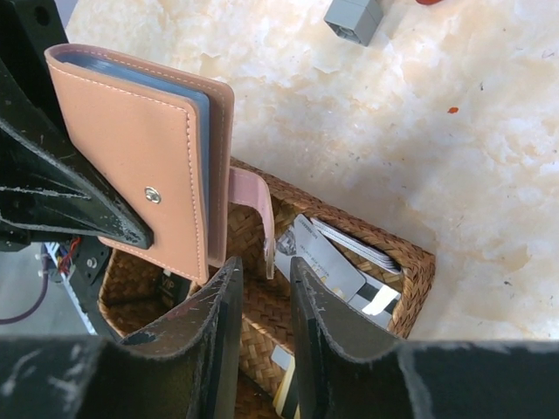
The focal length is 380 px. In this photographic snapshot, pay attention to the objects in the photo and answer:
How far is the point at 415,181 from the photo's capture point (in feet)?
0.97

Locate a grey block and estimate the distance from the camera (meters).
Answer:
(354, 17), 0.299 meters

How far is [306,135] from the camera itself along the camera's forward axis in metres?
0.35

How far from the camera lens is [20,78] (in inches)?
7.01

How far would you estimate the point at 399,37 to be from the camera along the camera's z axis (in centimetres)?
31.1

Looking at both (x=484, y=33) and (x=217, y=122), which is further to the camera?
(x=484, y=33)

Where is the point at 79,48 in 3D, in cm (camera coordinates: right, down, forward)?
(-8.4, -6.7, 15.6)

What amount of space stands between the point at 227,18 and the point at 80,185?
1.026 feet

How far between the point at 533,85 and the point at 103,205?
28.4 centimetres

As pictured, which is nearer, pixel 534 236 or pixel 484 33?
pixel 534 236

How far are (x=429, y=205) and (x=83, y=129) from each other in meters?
0.24

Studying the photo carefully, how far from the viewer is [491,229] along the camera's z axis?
10.51 inches

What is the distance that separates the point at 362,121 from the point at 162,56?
28.5cm

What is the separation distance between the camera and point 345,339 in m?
0.07

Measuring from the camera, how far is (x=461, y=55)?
0.28 metres

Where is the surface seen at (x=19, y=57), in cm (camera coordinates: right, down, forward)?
(-12.2, -7.2, 17.5)

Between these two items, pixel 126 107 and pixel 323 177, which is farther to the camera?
pixel 323 177

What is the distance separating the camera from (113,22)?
0.53 metres
